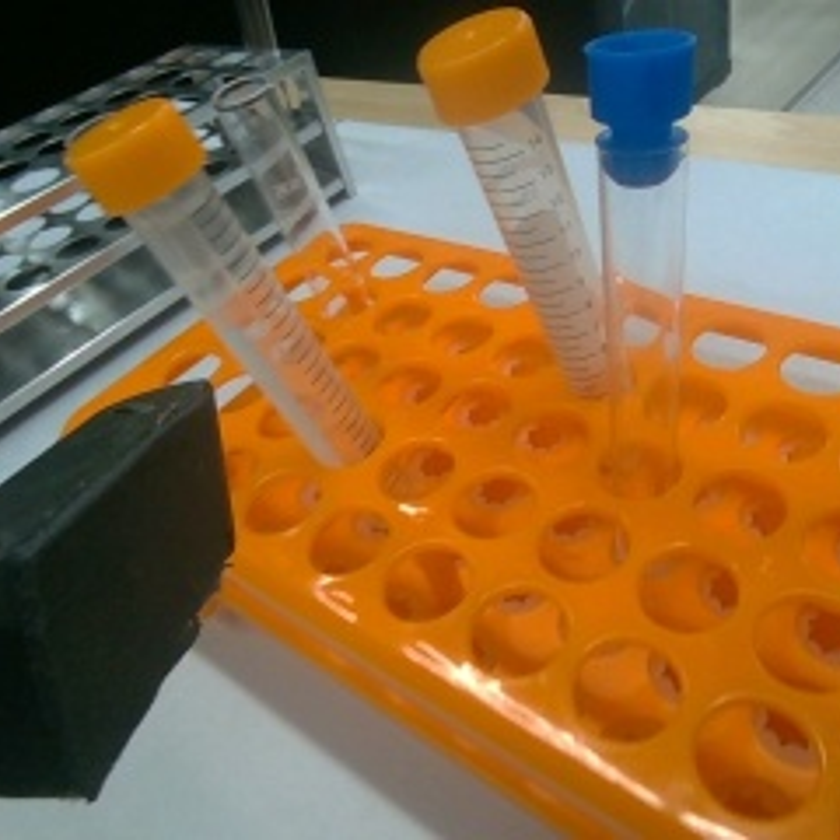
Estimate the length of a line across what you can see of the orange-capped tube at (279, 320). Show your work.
Real span ≈ 8.4 cm
Edge pixels: (108, 121), (377, 434)
Span in the image = √((377 - 108)² + (434 - 121)²) = 413 px
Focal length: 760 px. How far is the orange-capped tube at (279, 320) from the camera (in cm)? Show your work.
Depth = focal length × real span / span in the image = 760 × 8.4 / 413 = 15.5 cm
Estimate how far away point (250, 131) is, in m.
0.183
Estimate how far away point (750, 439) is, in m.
0.168
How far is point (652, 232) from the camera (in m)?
0.127
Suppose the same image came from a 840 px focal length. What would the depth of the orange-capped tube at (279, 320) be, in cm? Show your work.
Depth = focal length × real span / span in the image = 840 × 8.4 / 413 = 17.1 cm
